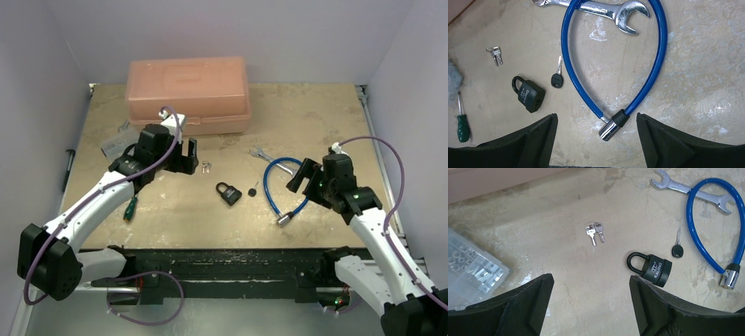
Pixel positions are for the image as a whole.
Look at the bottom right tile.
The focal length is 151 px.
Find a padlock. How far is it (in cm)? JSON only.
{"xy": [651, 268], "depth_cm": 29.8}
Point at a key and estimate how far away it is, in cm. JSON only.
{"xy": [677, 250], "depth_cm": 33.2}
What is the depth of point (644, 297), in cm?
10.5
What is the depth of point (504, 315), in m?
0.07
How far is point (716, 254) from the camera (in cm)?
35.7
